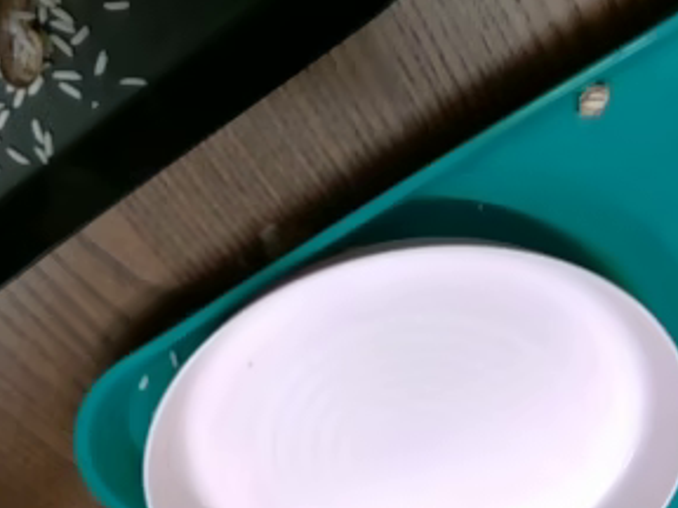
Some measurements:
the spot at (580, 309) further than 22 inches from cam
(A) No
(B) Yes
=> A
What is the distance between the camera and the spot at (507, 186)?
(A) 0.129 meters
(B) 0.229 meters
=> B
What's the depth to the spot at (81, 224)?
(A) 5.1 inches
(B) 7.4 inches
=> B
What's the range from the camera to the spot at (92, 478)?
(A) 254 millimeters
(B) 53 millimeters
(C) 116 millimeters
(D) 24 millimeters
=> A
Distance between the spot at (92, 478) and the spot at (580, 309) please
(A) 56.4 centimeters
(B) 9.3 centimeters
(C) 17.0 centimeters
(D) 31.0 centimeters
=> C
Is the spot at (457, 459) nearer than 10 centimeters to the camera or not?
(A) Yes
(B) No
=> B
